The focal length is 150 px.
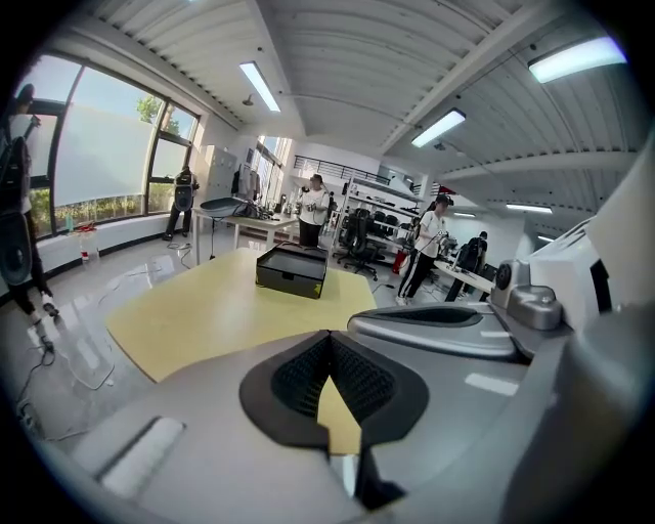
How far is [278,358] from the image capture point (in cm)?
7.1

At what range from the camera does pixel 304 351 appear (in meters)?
0.082

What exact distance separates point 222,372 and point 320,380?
0.069m

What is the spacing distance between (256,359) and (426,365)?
0.288 feet

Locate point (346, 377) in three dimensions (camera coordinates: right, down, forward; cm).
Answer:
(0.9, 7.8, 8.7)

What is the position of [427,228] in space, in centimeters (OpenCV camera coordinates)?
(290.8, -92.0, 427.1)

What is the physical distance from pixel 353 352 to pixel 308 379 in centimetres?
3.4

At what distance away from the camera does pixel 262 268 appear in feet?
3.305

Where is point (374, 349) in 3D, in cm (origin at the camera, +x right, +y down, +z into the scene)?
(2.5, 5.6, 8.5)

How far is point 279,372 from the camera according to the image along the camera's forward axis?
0.206ft

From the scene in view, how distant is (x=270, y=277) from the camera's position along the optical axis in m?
1.026

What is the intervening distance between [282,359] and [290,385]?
0.015 meters

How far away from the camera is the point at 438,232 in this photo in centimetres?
421.1

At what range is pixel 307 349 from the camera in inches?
3.34

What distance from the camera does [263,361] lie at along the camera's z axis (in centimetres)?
6.7

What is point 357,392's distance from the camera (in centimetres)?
7.5
